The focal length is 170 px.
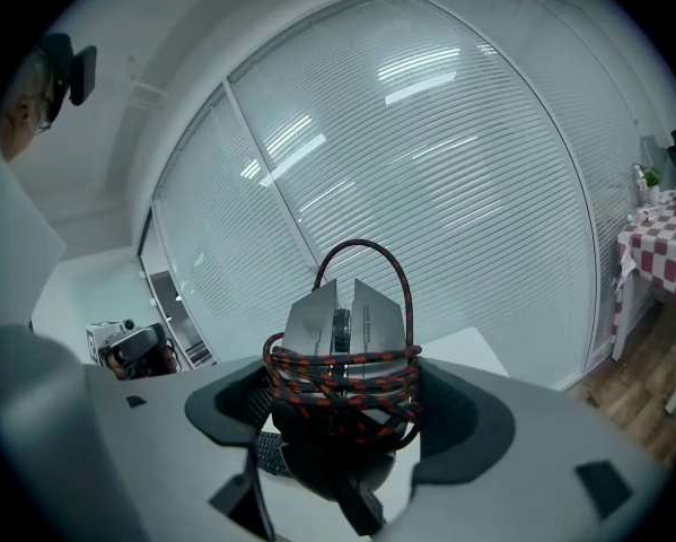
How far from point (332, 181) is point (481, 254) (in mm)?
591

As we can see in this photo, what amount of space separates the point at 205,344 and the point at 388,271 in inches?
54.26

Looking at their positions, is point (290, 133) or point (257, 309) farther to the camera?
point (257, 309)

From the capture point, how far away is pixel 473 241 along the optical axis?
1.592 feet

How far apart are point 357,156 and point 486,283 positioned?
652 millimetres

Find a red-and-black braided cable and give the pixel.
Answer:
(341,373)

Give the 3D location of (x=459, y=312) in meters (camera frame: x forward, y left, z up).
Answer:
(0.533, -0.444, -0.150)

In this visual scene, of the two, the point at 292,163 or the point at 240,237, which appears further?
the point at 240,237

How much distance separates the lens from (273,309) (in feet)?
2.48

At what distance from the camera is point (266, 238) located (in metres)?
0.70

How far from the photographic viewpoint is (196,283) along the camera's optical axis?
0.93m

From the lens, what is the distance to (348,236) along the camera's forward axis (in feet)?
2.00

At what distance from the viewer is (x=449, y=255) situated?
52.1cm

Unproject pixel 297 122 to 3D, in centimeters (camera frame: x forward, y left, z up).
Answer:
(56.3, 16.8, 61.3)

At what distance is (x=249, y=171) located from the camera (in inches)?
25.81

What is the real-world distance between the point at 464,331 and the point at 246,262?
941 millimetres

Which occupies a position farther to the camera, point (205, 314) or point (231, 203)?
point (205, 314)

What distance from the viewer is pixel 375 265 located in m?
0.60
